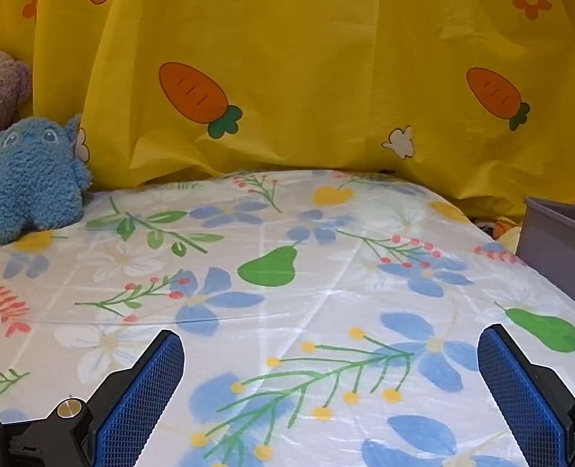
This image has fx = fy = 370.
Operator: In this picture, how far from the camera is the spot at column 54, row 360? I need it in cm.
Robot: Approximately 23.6 centimeters
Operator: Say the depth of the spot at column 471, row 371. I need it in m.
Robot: Approximately 0.245 meters
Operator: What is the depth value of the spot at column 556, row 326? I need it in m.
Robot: Approximately 0.281 meters
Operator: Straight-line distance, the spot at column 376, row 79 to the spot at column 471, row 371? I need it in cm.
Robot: Approximately 42.2 centimeters
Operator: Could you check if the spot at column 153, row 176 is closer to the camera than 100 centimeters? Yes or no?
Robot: Yes
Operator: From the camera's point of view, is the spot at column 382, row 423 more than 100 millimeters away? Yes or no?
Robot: Yes
